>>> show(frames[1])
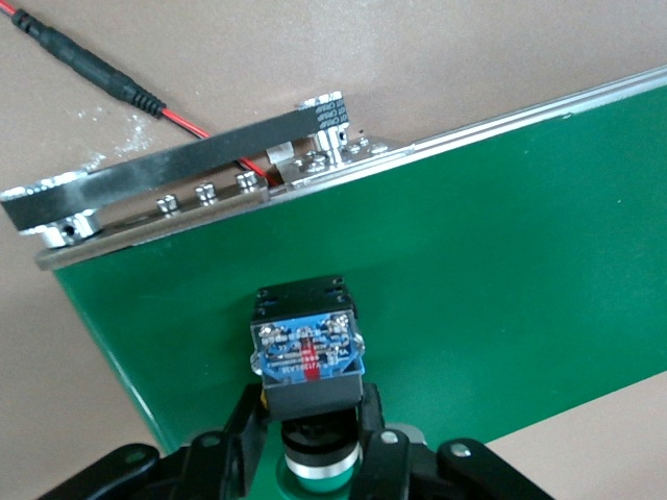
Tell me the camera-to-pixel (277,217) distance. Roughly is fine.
Seen from the camera, pixel (277,217) lies at a depth of 14cm.
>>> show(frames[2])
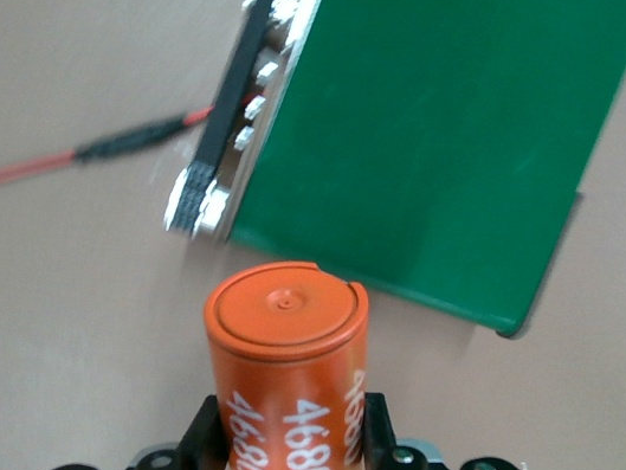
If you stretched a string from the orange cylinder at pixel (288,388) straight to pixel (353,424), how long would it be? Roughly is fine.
The distance of the orange cylinder at pixel (288,388) from pixel (353,424) is about 3cm.
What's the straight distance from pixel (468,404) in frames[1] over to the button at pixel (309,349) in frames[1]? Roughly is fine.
The actual distance between pixel (468,404) in frames[1] and the button at pixel (309,349) in frames[1] is close to 10cm.
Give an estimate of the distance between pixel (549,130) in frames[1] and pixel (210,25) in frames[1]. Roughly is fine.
Pixel (549,130) in frames[1] and pixel (210,25) in frames[1] are 15cm apart.
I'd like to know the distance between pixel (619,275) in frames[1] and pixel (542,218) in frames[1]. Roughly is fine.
The distance separating pixel (619,275) in frames[1] and pixel (542,218) in frames[1] is roughly 5cm.
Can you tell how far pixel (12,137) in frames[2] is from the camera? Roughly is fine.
Seen from the camera, pixel (12,137) in frames[2] lies at a depth of 24cm.
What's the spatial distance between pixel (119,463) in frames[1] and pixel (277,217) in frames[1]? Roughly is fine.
Between pixel (119,463) in frames[1] and pixel (277,217) in frames[1], the distance is 9cm.
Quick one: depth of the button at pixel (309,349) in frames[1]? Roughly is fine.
The camera is separated from the button at pixel (309,349) in frames[1] by 13cm.
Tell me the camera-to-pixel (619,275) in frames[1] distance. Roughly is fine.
Seen from the camera, pixel (619,275) in frames[1] lies at a depth of 18cm.
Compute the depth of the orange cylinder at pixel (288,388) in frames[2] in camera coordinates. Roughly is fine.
The distance from the camera to the orange cylinder at pixel (288,388) in frames[2] is 11cm.
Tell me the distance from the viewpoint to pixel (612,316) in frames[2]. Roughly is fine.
Seen from the camera, pixel (612,316) in frames[2] lies at a depth of 32cm.
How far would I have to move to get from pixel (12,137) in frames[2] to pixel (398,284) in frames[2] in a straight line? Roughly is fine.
From pixel (12,137) in frames[2] to pixel (398,284) in frames[2] it is 21cm.
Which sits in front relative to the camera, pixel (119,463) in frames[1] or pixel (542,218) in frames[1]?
When pixel (119,463) in frames[1] and pixel (542,218) in frames[1] are compared by distance to the camera, the closer is pixel (119,463) in frames[1].
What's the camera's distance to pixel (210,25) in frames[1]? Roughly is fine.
Relative to the camera, pixel (210,25) in frames[1] sits at a depth of 18cm.
